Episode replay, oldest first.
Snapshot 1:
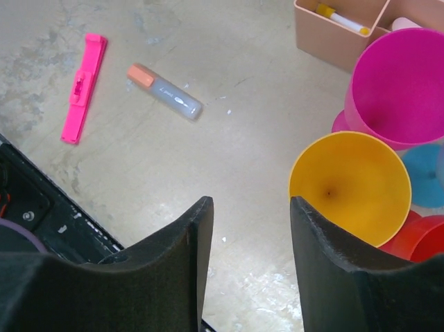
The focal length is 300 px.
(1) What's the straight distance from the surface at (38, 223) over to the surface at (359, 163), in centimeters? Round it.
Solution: Around 43 cm.
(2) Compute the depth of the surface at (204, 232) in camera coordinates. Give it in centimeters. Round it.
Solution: The depth is 12 cm.
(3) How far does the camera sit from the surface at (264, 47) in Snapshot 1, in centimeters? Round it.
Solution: Roughly 40 cm.
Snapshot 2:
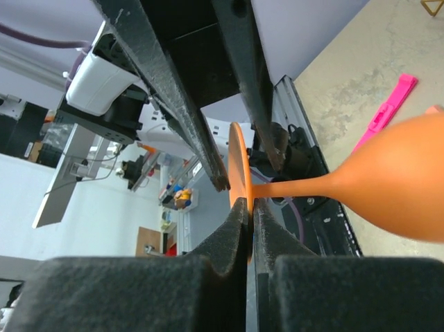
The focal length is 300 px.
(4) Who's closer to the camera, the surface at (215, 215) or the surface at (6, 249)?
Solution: The nearer one is the surface at (215, 215).
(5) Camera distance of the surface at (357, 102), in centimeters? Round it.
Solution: Roughly 55 cm from the viewpoint.
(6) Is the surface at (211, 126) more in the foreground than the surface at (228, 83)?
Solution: No
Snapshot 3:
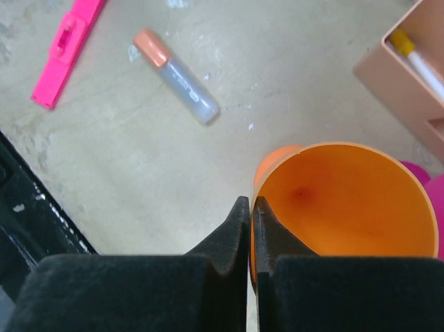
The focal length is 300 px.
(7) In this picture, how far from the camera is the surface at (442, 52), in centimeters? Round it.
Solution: Estimated at 26 cm.
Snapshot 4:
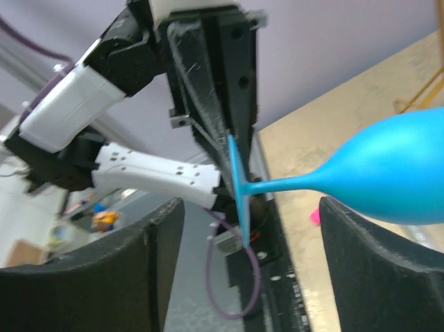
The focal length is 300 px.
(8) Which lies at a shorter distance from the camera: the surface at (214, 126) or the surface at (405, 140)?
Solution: The closer one is the surface at (405, 140).
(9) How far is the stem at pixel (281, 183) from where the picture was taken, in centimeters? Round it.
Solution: The depth is 20 cm.
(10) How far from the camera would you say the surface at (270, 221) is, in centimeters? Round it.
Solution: Roughly 59 cm.
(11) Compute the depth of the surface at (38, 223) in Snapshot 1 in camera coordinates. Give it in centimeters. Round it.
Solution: 45 cm.
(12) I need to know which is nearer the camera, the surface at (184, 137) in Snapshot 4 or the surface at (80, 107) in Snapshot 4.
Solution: The surface at (80, 107) in Snapshot 4 is closer.
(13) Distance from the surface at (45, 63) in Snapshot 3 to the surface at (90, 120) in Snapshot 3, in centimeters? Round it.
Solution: Just about 8 cm.
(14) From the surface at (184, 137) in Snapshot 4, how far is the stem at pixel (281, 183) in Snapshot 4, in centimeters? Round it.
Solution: Around 65 cm.
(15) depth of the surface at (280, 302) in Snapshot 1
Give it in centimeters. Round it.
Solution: Roughly 36 cm from the viewpoint.
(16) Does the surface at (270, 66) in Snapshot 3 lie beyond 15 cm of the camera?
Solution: Yes
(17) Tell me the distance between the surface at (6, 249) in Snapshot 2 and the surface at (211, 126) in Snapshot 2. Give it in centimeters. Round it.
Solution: They're about 232 cm apart.
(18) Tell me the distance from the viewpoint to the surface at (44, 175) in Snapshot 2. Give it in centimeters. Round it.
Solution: Somewhere near 265 cm.
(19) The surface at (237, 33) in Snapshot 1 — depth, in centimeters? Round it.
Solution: Approximately 41 cm.
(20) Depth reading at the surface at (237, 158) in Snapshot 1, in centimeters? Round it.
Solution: It's about 39 cm away.
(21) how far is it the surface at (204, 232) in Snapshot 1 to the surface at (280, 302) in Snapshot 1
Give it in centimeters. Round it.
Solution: It's about 29 cm.
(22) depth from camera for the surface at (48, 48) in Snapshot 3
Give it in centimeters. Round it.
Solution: The depth is 36 cm.
